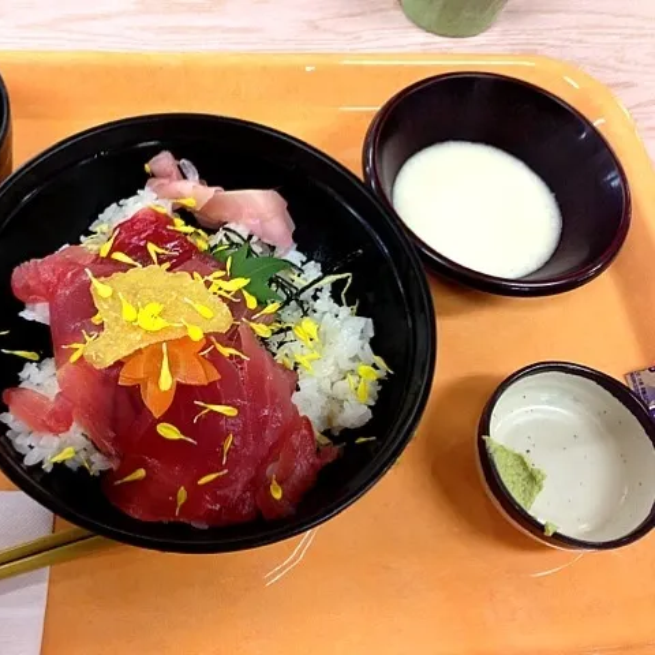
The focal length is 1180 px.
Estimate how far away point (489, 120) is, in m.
0.518
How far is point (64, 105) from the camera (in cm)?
53.0
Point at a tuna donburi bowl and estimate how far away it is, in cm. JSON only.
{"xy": [188, 332], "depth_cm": 40.0}
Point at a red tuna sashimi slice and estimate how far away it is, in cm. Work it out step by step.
Location: (210, 437)
Endpoints: (134, 516), (289, 371)
Size in the image = sqrt((289 - 134)**2 + (516 - 371)**2) = 212 px
True size ~ 7.5 cm
Depth = focal length * true size / size in the image = 1180 * 7.5 / 212 = 41.7 cm
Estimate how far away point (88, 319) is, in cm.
42.7
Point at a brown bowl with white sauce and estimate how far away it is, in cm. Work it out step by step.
Location: (500, 184)
Endpoints: (377, 116), (620, 247)
Size in the image = sqrt((620 - 377)**2 + (247 - 116)**2) = 276 px
True size ~ 11.9 cm
Depth = focal length * true size / size in the image = 1180 * 11.9 / 276 = 50.9 cm
